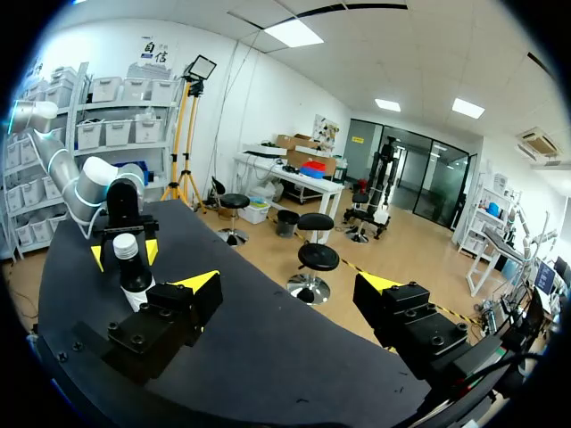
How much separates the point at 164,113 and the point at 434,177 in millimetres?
5635

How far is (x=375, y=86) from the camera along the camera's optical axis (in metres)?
2.661

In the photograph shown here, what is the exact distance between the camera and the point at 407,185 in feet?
14.136

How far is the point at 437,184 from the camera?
3.751 metres

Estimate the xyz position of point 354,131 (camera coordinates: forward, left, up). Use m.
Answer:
(5.019, -1.927, 2.375)

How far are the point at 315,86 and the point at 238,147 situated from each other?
89.24 inches

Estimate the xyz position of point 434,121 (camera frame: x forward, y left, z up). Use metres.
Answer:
(3.015, -3.325, 2.066)

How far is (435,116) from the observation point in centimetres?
267.0

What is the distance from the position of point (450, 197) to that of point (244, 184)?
194.86 inches

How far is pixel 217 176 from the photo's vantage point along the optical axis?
8.587 ft

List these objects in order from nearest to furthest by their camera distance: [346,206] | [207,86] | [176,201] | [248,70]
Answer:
[176,201], [207,86], [248,70], [346,206]

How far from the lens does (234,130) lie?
2.514 metres

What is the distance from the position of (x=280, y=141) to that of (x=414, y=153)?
3.584 metres

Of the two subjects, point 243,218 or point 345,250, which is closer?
point 345,250

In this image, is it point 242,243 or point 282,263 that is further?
point 242,243

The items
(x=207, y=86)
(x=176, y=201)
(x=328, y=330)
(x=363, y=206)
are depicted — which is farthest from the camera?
(x=363, y=206)

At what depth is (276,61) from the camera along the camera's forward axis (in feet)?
8.022

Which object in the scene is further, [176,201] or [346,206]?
[346,206]

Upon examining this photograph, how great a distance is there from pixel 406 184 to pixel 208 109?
4815mm

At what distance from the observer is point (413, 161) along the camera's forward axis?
13.372 feet

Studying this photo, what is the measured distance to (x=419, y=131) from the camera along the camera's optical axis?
148.24 inches

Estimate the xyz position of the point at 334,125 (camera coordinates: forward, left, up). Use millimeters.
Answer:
(4405, -1139, 2217)

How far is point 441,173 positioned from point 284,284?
4.775m
